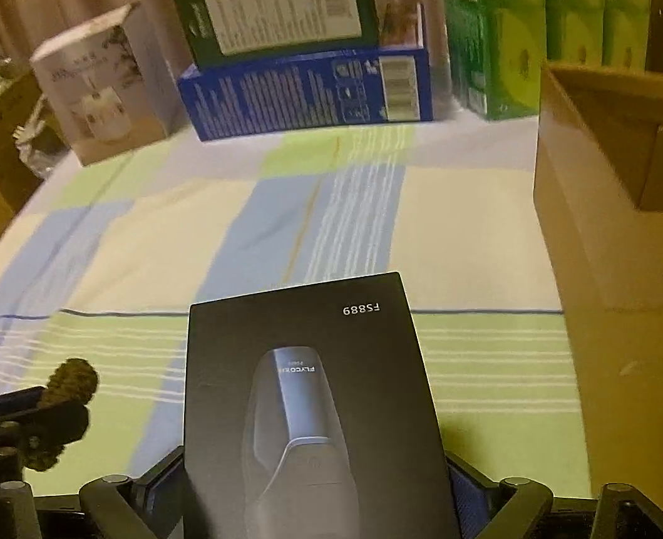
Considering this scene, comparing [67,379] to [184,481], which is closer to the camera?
[184,481]

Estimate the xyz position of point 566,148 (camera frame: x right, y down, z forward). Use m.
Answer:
(0.141, -0.078, 0.254)

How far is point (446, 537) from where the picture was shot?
0.099 m

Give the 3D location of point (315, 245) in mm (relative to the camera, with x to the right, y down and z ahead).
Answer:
(-13, -19, 377)

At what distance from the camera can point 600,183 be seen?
0.199m

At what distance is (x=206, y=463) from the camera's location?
0.116m

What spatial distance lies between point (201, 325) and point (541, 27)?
46.9cm

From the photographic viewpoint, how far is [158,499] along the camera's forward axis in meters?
0.100

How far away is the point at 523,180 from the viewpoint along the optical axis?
40.0 centimetres

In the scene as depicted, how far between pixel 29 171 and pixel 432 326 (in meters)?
1.240

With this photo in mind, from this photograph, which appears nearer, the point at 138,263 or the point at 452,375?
the point at 452,375

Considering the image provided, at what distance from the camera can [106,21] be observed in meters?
0.474

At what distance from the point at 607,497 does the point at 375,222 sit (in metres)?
0.324

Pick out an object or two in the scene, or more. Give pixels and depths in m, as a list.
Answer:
- cardboard box (624, 238): 0.174 m
- black shaver box (311, 407): 0.125 m

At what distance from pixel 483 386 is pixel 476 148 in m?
0.271

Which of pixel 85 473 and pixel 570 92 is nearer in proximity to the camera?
pixel 85 473

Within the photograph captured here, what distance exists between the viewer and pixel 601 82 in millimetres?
285

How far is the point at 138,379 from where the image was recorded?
310mm
